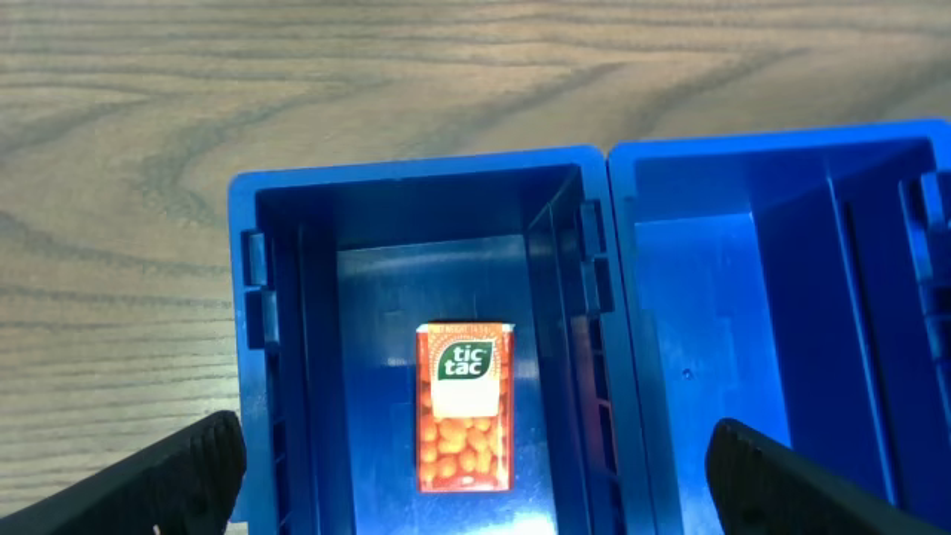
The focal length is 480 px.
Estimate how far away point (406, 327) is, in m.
0.20
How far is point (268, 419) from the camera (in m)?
0.12
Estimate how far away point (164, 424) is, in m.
0.20
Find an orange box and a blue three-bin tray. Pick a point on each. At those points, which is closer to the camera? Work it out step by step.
Orange box: pixel (464, 349), depth ≈ 15.8 cm
Blue three-bin tray: pixel (711, 272), depth ≈ 20.8 cm
Compare the depths: 15.8 < 20.8
Closer: orange box
